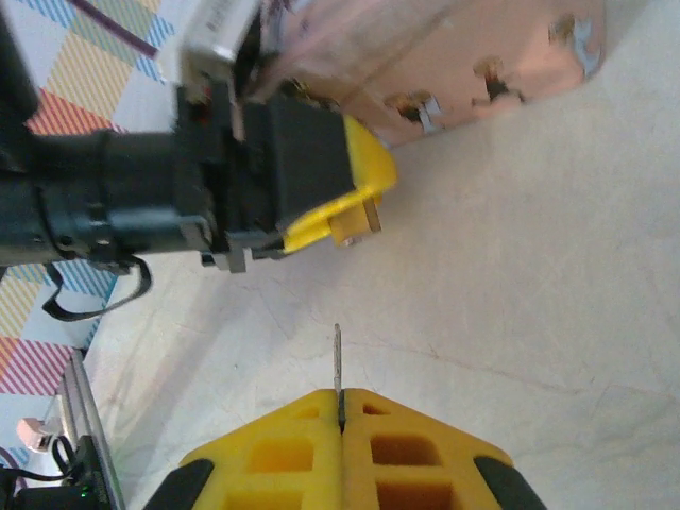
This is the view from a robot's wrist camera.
* **camera depth of the point at (600, 360):** 14.7 cm
* **closer: the point at (532, 101) or the point at (162, 395):** the point at (532, 101)
* **the point at (40, 190) depth (from camera):** 16.0 cm
* **depth at the point at (210, 408):** 31.9 cm
* **camera depth of the point at (554, 18):** 15.9 cm
* **the point at (162, 395) to the point at (554, 18) straight line:** 40.1 cm
* **point-to-point distance the point at (210, 408)–the point at (532, 101):** 29.5 cm
* **the point at (600, 360) → the point at (40, 190) length:** 21.8 cm
